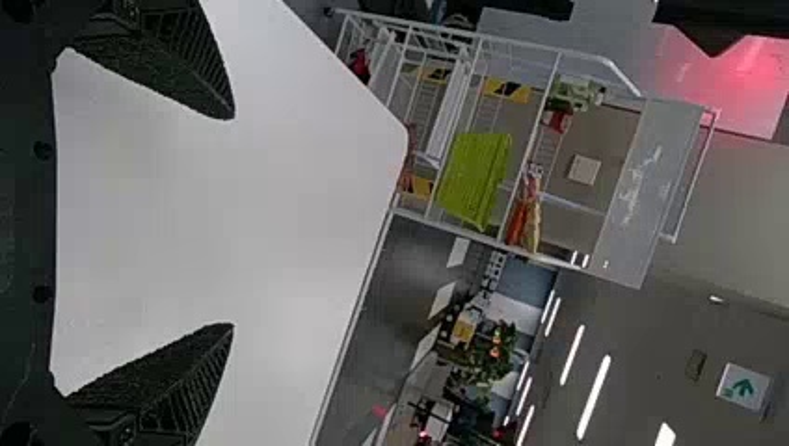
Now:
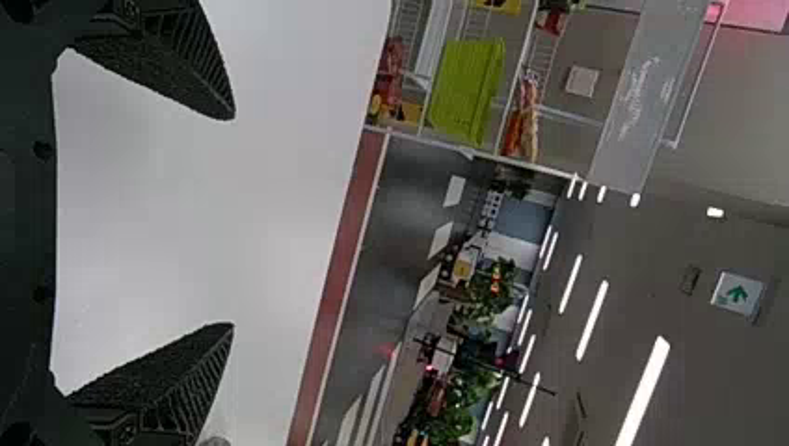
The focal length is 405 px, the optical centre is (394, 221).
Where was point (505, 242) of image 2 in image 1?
[507, 304]
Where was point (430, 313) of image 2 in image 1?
[427, 375]
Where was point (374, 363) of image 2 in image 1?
[366, 426]
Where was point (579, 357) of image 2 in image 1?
[580, 437]
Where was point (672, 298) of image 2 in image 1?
[677, 382]
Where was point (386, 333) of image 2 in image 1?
[380, 394]
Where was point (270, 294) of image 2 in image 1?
[277, 412]
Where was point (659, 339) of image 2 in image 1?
[664, 426]
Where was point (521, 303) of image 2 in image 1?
[521, 370]
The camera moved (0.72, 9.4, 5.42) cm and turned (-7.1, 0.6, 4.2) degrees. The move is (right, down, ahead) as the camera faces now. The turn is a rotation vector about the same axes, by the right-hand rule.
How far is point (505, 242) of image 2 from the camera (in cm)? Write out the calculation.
Same point in image 1: (507, 304)
Lens distortion: small
Without the rotation = (507, 304) rotated by (7.1, -0.6, -4.2) degrees = (505, 245)
Shift in y = 245 - 242 = 3 px, too small to triangulate
Estimated depth ~ 1032.5 cm
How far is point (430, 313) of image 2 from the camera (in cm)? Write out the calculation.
Same point in image 1: (427, 375)
Lens distortion: small
Without the rotation = (427, 375) rotated by (7.1, -0.6, -4.2) degrees = (431, 317)
Shift in y = 317 - 313 = 4 px, too small to triangulate
Estimated depth ~ 799.6 cm
